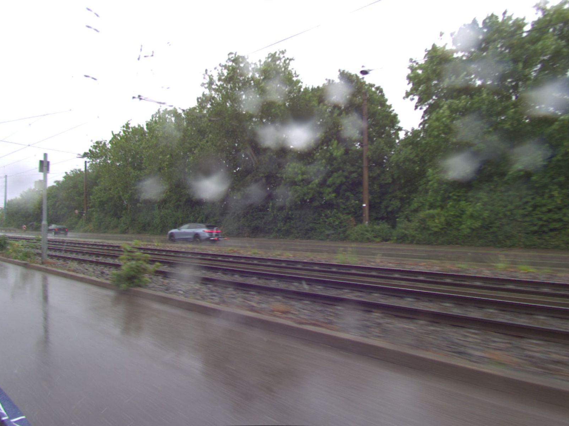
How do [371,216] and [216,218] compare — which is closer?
[371,216]

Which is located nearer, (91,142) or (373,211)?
(373,211)

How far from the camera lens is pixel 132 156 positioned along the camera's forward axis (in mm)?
47332

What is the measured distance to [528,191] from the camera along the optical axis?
71.1ft

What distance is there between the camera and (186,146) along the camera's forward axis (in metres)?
39.0

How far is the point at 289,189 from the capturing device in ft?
102

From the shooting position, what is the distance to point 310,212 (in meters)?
30.3

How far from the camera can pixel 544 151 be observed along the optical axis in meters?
20.9

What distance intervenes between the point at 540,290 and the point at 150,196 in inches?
1687

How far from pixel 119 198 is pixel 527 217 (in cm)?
4819

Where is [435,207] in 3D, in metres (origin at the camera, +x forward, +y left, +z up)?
(25.52, -10.61, 0.39)

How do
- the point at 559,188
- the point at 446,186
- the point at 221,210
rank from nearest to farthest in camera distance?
1. the point at 559,188
2. the point at 446,186
3. the point at 221,210

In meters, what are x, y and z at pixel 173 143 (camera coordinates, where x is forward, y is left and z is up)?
(38.71, 12.29, 7.48)

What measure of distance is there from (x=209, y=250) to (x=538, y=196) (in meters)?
19.2

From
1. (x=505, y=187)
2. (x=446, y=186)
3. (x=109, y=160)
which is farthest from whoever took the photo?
(x=109, y=160)

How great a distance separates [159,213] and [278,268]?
119 ft

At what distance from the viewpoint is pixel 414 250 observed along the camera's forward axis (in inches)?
867

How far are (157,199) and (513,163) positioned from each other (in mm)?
36866

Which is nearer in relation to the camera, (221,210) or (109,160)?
(221,210)

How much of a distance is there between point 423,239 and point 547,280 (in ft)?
55.9

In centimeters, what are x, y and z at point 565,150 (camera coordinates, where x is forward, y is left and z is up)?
(2022, -1549, 336)

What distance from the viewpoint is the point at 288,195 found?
32145 mm

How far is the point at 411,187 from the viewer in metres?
28.9
